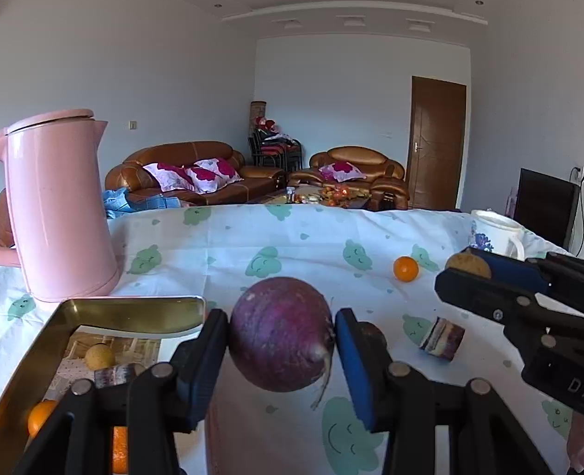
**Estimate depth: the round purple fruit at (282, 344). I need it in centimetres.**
around 10 cm

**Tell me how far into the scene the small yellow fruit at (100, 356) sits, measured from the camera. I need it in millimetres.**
around 176 mm

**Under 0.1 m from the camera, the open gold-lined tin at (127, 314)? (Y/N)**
N

